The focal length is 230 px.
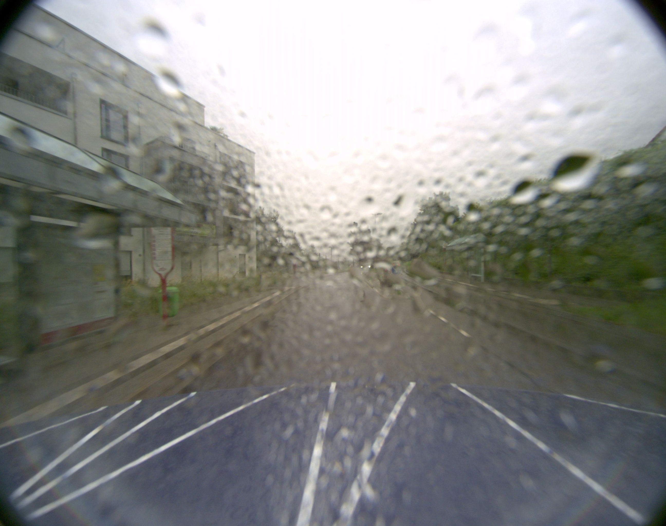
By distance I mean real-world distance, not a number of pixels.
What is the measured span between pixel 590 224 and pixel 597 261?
317cm

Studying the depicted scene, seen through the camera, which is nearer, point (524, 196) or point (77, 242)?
point (77, 242)

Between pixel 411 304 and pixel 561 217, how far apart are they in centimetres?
1046

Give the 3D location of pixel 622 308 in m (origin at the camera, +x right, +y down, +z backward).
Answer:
(7.80, 1.16, -6.33)

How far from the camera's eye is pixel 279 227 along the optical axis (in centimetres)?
3747

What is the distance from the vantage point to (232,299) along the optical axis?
1150 cm

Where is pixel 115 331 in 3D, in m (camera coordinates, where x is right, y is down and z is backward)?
(-4.21, 1.27, -4.49)

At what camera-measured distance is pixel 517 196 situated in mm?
15043

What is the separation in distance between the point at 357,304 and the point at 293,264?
30471mm

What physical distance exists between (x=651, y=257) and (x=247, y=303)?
13.8 meters

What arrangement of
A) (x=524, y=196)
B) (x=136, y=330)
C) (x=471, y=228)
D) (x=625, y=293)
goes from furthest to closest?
(x=471, y=228) > (x=524, y=196) > (x=625, y=293) > (x=136, y=330)

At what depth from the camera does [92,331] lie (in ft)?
13.5

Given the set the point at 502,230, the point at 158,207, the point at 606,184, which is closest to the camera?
the point at 158,207

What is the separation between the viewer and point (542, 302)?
8309 mm

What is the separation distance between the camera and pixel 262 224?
39.7 meters

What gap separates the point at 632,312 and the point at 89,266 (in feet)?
39.8

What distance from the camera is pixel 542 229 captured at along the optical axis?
43.3 feet

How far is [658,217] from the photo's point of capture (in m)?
8.11

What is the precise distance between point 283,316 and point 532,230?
15207mm

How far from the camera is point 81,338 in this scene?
3.93 m

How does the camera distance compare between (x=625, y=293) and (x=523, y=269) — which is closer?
(x=625, y=293)

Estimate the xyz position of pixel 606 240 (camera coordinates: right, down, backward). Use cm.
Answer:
(1148, -108, -985)
